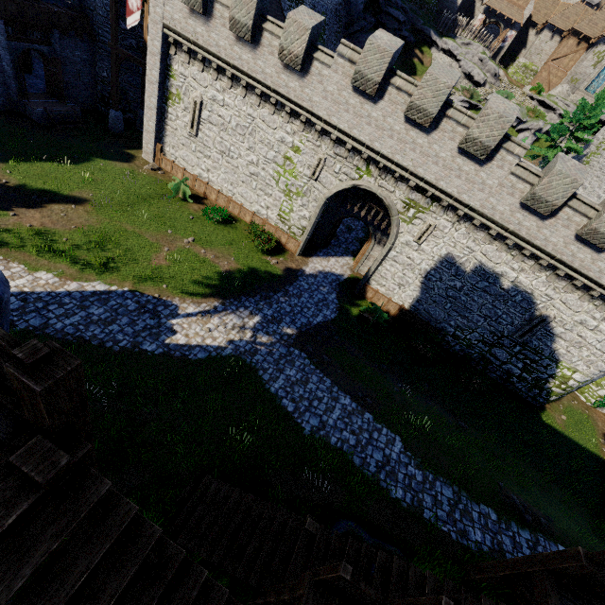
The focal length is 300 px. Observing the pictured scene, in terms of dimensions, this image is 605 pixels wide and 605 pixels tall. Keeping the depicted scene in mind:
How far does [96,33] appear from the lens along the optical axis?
21375 mm

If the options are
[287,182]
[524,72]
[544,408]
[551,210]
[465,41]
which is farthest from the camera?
[524,72]

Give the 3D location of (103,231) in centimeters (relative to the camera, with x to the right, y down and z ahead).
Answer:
(-1054, -378, 1602)

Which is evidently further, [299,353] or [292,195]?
[292,195]

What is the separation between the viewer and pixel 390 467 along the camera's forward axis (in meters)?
11.8

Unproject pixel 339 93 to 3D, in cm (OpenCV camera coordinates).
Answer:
(189, -1060, 1531)

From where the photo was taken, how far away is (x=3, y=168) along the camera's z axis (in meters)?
16.0

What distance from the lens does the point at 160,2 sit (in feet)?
53.9

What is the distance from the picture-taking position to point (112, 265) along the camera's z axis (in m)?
14.7

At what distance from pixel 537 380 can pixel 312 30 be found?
2378 cm

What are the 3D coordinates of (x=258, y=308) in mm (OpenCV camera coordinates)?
(-2409, 337, 16578)

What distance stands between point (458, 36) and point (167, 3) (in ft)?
140

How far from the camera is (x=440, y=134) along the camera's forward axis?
1459 cm

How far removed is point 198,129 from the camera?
19828 millimetres

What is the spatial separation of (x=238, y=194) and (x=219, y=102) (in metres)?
5.40

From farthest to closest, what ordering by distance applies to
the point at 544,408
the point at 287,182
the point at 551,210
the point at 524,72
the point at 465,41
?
1. the point at 524,72
2. the point at 465,41
3. the point at 544,408
4. the point at 287,182
5. the point at 551,210

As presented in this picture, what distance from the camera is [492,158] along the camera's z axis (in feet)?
46.9

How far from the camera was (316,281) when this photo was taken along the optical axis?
20453 mm

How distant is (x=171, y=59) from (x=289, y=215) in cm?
1145

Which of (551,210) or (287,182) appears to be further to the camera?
(287,182)

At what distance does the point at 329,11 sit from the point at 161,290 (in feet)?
116

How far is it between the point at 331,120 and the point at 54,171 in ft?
52.5

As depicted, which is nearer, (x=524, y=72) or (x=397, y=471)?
(x=397, y=471)
